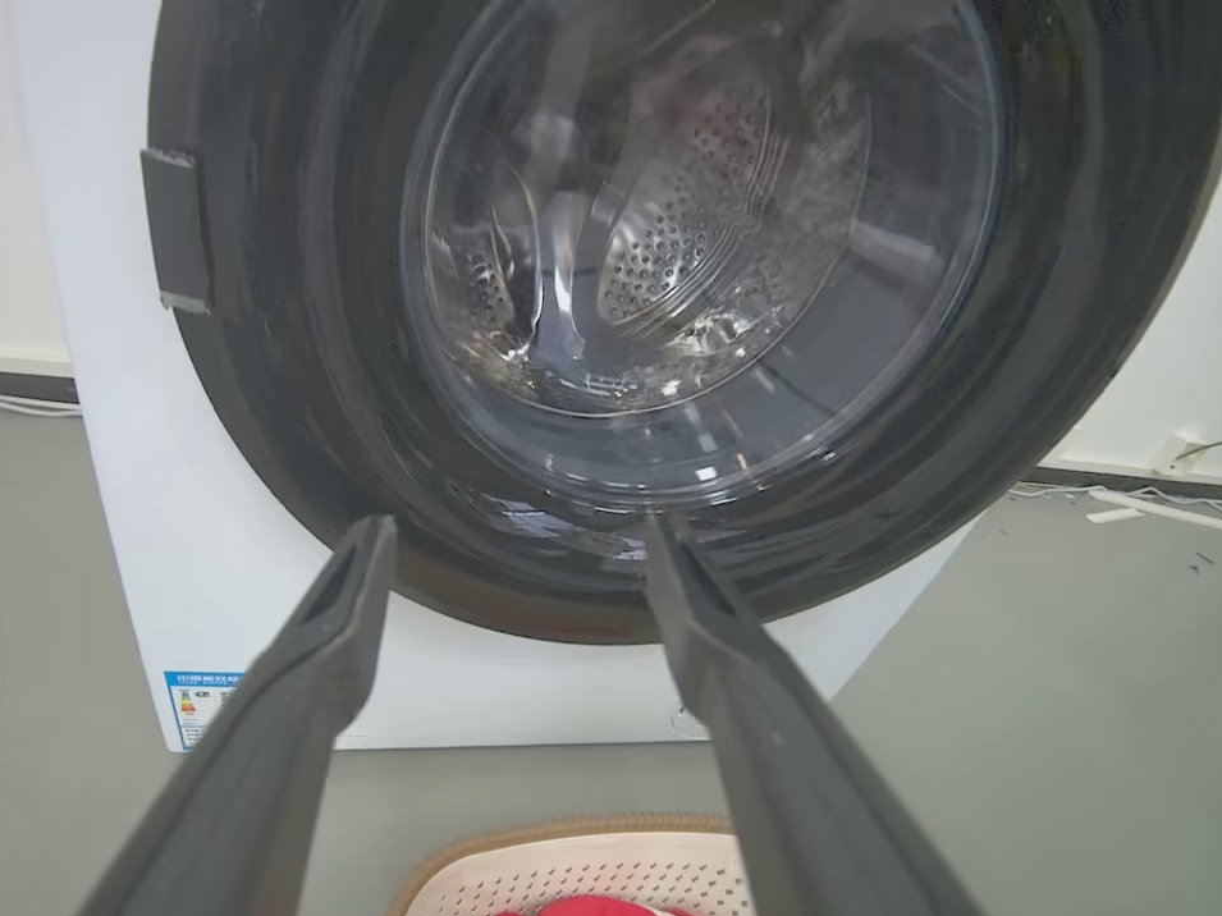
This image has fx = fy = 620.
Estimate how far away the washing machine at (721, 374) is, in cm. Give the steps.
Physical size ≈ 53.5 cm
Edges: (76, 374), (1112, 374)
Size in the image = 1112 - 76 = 1036 px
Distance = focal length × physical size / size in the image = 620 × 53.5 / 1036 = 32.0 cm
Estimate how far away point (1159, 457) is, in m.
1.056
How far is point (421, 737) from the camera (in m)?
0.509
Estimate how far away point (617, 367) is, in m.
0.378
